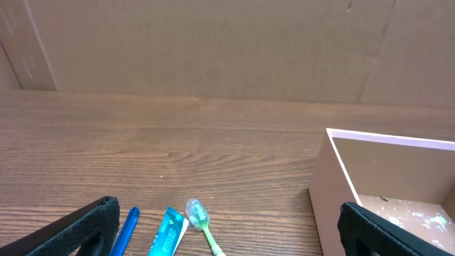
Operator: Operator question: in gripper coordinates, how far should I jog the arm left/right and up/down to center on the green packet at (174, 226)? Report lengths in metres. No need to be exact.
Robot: The gripper should go 0.06 m to the left and 0.14 m down.
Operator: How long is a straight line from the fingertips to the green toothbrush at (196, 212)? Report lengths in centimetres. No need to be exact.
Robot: Approximately 19 cm.
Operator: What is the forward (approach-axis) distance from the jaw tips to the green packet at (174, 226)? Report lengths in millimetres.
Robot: Around 112 mm forward.
